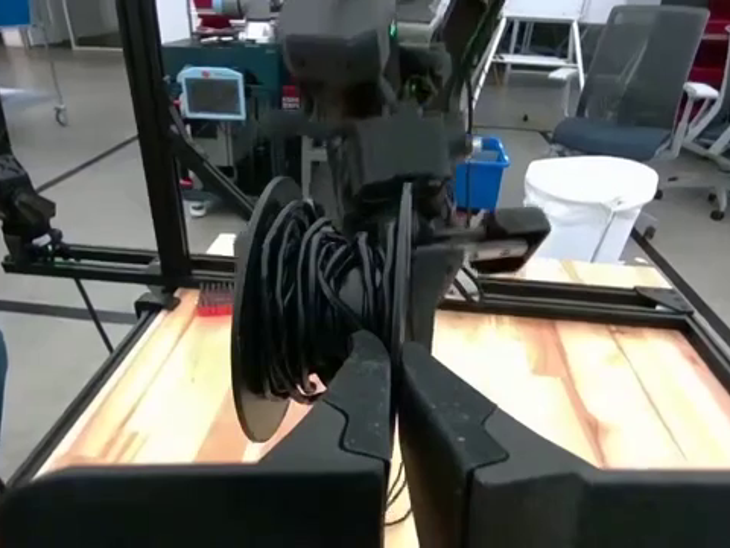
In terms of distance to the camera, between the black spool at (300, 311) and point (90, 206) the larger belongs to point (90, 206).
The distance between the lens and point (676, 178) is 3.32 meters.
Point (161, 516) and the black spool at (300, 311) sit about 0.09 meters from each other.
